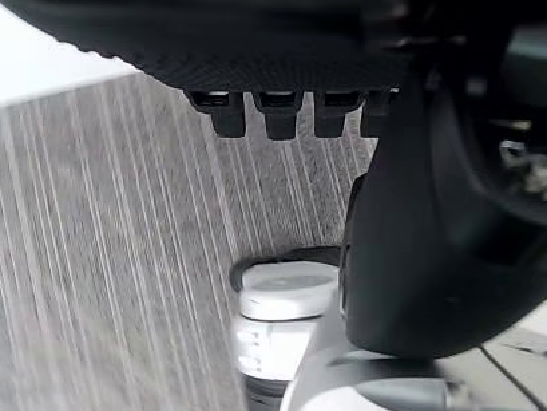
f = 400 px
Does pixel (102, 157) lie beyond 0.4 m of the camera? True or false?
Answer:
True
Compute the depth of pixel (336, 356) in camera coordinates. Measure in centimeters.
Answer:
9.7 cm
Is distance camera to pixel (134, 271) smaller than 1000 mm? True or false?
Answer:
True
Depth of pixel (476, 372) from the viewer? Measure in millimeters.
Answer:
87 mm
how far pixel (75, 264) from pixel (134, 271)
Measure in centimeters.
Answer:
8.8 cm
